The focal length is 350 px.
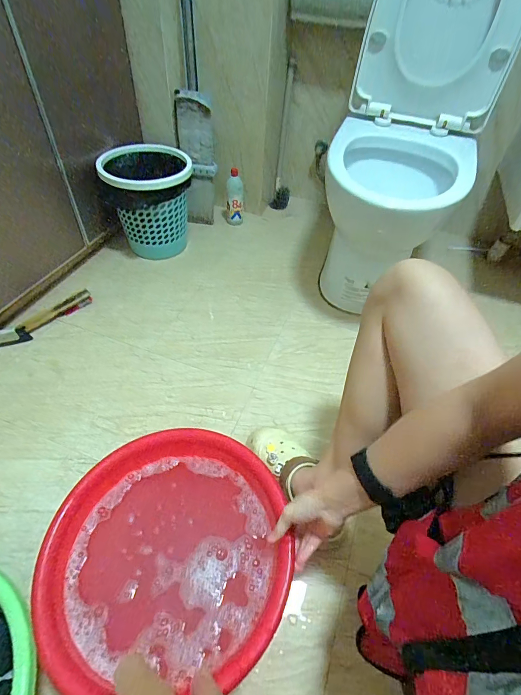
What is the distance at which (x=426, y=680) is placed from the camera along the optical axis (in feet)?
0.908

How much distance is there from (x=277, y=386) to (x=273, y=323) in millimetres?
218

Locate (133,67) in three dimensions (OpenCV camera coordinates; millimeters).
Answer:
(-371, -820, 1038)

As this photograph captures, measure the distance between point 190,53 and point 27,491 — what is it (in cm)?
125.2

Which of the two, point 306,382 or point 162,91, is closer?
point 306,382

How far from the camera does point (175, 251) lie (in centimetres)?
116.0

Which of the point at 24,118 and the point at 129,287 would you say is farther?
the point at 129,287

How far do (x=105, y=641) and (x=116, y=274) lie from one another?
929mm

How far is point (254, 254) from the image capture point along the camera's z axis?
123.5cm

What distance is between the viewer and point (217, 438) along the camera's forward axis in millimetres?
639

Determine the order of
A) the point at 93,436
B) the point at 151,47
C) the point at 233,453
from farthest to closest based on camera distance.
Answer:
the point at 151,47 > the point at 93,436 > the point at 233,453

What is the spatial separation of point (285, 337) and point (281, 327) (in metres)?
0.040

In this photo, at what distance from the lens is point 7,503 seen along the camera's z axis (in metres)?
0.662

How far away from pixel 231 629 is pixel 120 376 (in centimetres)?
57.8

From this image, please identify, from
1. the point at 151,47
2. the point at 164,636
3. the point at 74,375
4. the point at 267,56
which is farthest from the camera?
the point at 267,56

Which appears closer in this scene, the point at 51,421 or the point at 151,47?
the point at 51,421

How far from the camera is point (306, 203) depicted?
4.239 ft

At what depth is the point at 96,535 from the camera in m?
0.571

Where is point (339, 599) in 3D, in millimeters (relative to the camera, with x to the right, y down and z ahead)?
(132, 420, 591)

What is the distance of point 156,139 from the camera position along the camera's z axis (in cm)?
119.9

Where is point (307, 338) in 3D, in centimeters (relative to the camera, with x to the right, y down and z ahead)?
(13.0, -2.5, 97.2)

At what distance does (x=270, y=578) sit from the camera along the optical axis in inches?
20.89

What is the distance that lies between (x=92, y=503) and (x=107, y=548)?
7.7cm
